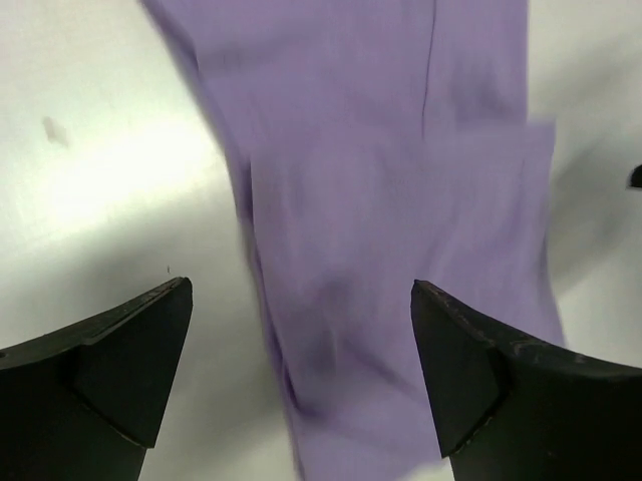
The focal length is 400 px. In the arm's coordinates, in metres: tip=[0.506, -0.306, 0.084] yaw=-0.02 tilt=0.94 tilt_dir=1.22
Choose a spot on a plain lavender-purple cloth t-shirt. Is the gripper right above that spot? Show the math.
Plain lavender-purple cloth t-shirt: pixel (388, 162)
Spot straight below the gripper: (254, 273)
Offset right in the image ≈ 0.081 m
Offset up in the image ≈ 0.064 m
Image right, in the arm's axes = (cos(yaw), sin(yaw)) = (cos(-0.02), sin(-0.02)) = (1.000, -0.020)
Image up, in the arm's axes = (-sin(yaw), cos(yaw)) = (0.020, 1.000)
Move = offset right × image right + offset up × image up = 0.081 × (1.000, -0.020) + 0.064 × (0.020, 1.000) = (0.082, 0.062) m
Target = tip + move = (0.506, -0.306) + (0.082, 0.062) = (0.588, -0.244) m
Length of the move = √(0.082² + 0.062²) = 0.103 m
Lined up (within 0.02 m)? 0.103 ≥ 0.02, so no
